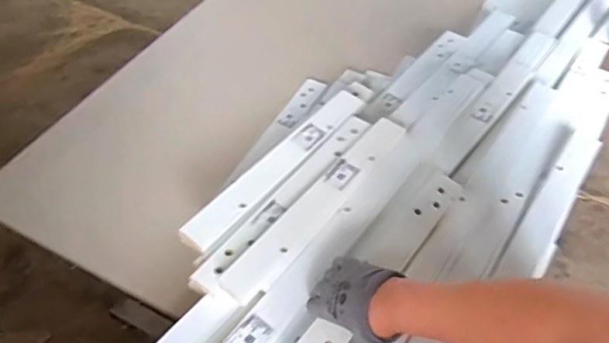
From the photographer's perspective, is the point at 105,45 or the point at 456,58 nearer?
the point at 456,58

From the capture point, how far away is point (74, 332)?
4.584 feet

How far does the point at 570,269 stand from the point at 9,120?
201.0 centimetres

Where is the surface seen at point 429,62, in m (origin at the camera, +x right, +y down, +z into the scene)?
(0.273, -0.237, 1.142)

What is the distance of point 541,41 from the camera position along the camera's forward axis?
1.177 meters

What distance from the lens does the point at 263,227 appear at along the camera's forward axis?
78.0 centimetres

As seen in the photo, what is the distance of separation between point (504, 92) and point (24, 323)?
132.2 cm

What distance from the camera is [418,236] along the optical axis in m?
0.799

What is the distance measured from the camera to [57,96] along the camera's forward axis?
2.072 meters

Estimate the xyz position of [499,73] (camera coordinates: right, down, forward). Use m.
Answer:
(0.396, -0.199, 1.065)

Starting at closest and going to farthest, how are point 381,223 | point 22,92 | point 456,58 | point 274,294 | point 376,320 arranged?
point 376,320 < point 274,294 < point 381,223 < point 456,58 < point 22,92

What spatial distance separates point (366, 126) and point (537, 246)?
341 mm

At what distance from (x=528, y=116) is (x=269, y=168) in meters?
0.518

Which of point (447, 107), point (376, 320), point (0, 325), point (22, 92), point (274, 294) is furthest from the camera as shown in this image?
point (22, 92)

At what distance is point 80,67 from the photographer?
2.192 metres

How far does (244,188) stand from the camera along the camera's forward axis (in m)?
0.815

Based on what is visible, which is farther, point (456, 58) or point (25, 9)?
point (25, 9)

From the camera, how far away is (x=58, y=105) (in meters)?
2.039

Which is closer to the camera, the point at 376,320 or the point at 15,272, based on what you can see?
the point at 376,320

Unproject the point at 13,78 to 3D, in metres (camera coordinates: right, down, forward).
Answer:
(-1.182, -0.376, 2.128)

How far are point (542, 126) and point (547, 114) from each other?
0.038 meters

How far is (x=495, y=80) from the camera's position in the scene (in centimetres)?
104.2

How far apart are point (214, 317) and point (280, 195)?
0.211 meters
